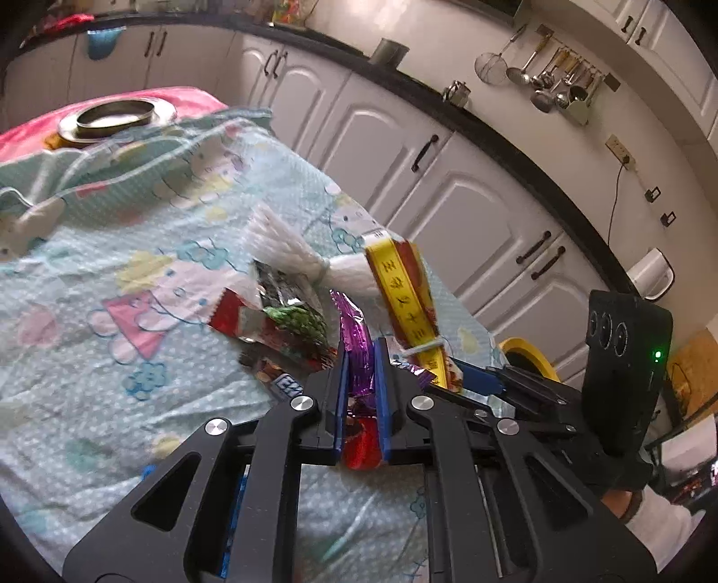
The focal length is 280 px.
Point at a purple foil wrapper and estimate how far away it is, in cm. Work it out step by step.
Pixel: (355, 332)
Opposite edges: (344, 344), (371, 339)
Span in pixels = sqrt((371 - 344)**2 + (344 - 339)**2) = 27 px
Actual span ~ 1.2 cm
Depth = focal length * actual span / span in pixels = 280 * 1.2 / 27 = 12.4 cm
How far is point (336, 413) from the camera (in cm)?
7.9
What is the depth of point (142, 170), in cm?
17.6
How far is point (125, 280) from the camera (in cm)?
14.0
